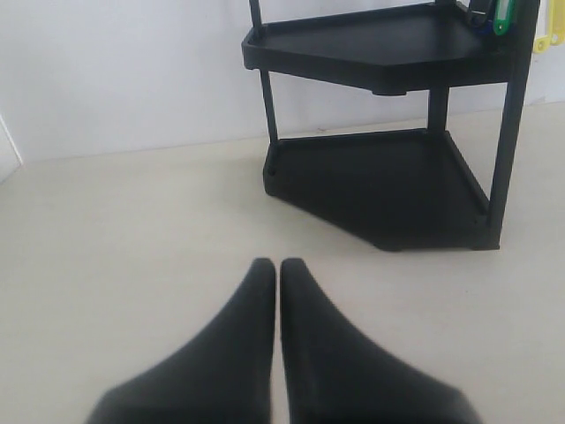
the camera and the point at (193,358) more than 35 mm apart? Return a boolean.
true
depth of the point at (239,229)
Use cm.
49.2 cm
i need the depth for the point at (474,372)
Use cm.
30.7 cm
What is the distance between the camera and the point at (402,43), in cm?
39.3 cm
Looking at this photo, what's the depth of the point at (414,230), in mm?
428 mm
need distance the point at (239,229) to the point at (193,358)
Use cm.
42.6 cm
